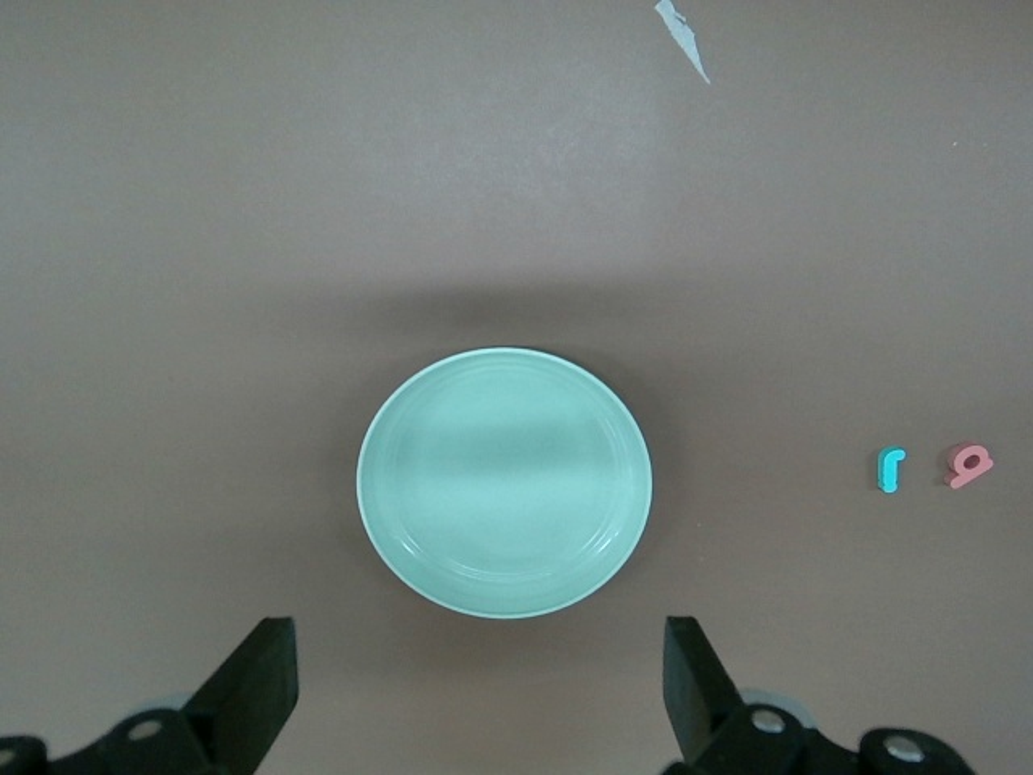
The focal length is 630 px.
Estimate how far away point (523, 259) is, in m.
0.404
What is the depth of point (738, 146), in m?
0.386
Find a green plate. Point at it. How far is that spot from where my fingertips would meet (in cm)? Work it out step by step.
Where the fingertips would meet: at (482, 631), depth ≈ 16.4 cm
Green plate: at (507, 477), depth ≈ 44.0 cm
Forward = object depth - fingertip depth = 44.0 - 16.4 = 27.6 cm
Right of the fingertips ≈ 0.1 cm
Down from the fingertips ≈ -0.4 cm
Distance = sqrt(forward^2 + right^2 + down^2) = sqrt(27.6^2 + 0.1^2 + (-0.4)^2) = 27.6 cm
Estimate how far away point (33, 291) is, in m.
0.407
